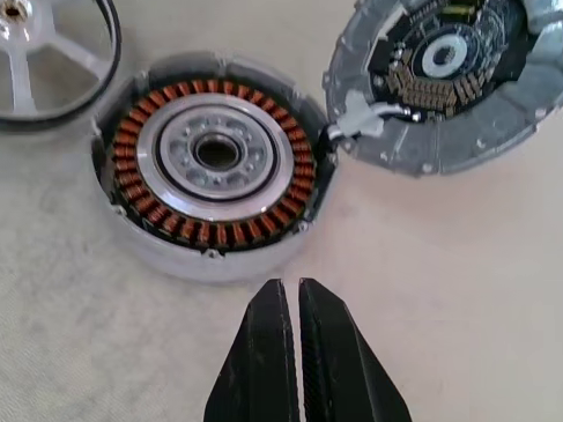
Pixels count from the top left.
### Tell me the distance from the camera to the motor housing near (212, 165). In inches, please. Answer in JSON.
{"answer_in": 6.7}

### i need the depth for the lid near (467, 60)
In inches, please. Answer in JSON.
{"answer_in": 6.3}

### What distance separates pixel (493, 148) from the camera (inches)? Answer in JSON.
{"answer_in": 5.6}

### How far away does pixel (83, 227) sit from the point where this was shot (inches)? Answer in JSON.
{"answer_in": 6.7}

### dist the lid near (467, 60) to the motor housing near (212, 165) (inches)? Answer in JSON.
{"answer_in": 3.7}

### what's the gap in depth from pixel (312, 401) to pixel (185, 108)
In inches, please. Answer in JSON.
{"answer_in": 4.2}

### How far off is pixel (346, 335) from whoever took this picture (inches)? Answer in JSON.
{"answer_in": 3.0}

